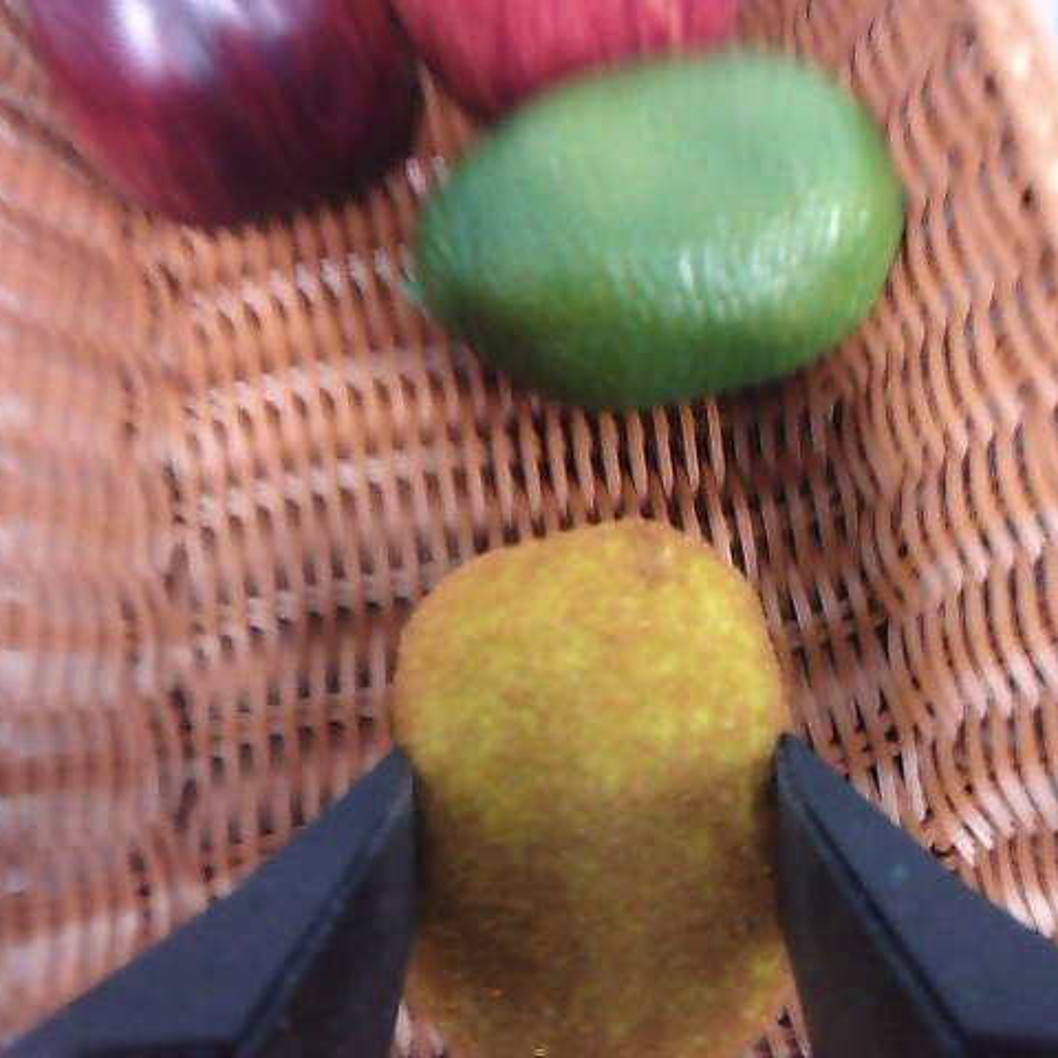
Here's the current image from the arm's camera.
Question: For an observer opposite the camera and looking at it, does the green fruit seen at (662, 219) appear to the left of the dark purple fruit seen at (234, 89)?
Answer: yes

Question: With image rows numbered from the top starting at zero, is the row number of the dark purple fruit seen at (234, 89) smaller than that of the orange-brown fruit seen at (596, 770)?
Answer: yes

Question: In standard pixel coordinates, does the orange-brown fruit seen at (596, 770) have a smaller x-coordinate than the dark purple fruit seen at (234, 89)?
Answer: no

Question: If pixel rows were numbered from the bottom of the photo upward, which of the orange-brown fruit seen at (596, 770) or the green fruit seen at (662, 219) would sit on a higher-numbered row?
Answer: the green fruit

